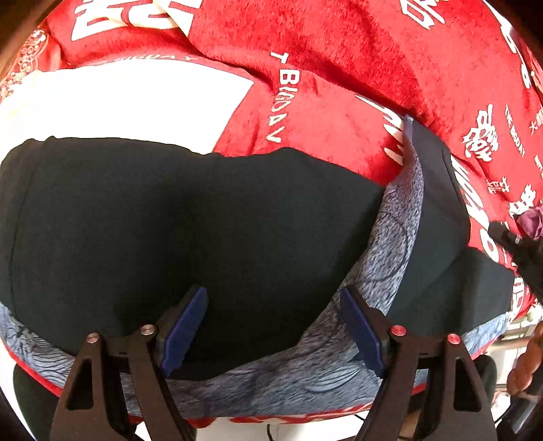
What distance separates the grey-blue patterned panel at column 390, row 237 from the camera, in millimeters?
~130 millimeters
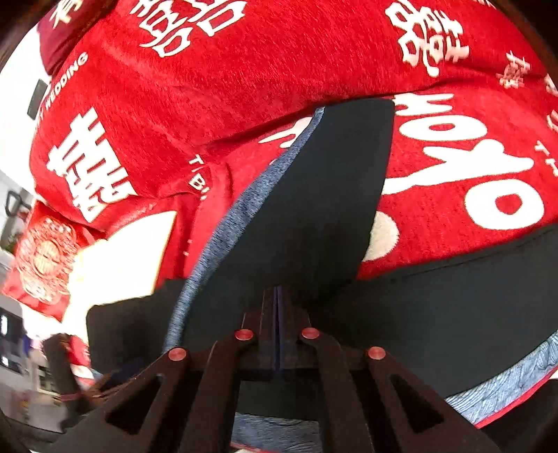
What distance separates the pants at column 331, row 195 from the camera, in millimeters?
~208 millimeters
